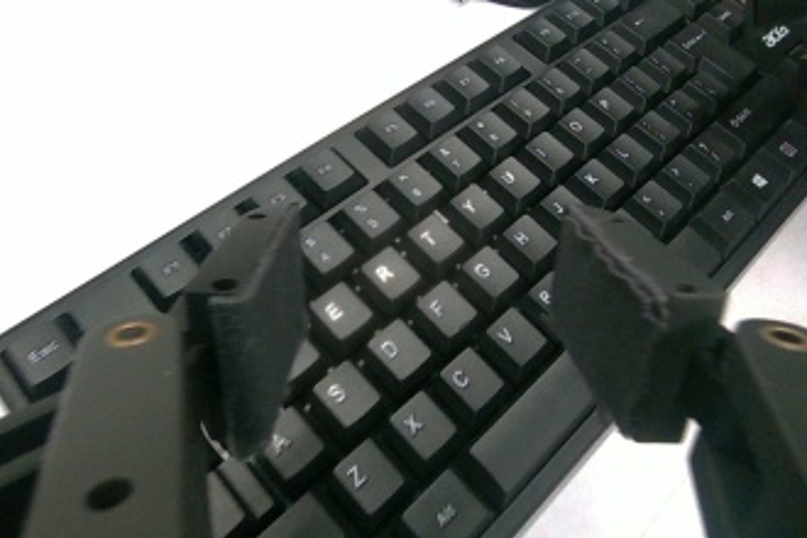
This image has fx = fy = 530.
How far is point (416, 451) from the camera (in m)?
0.135
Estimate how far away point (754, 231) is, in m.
0.185
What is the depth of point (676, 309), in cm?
7.7
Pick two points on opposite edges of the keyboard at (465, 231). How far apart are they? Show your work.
Physical size: about 13.2 cm
Edge pixels: (386, 101), (596, 443)
Apparent size = sqrt((596 - 386)^2 + (443 - 101)^2) = 401 px
